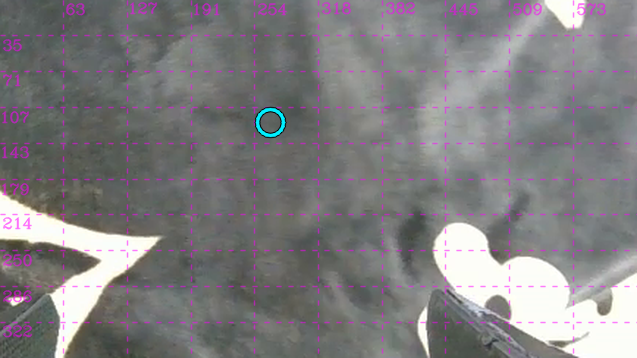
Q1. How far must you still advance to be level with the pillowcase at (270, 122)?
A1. 16.1 centimeters

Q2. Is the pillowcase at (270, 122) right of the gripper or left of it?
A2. Right

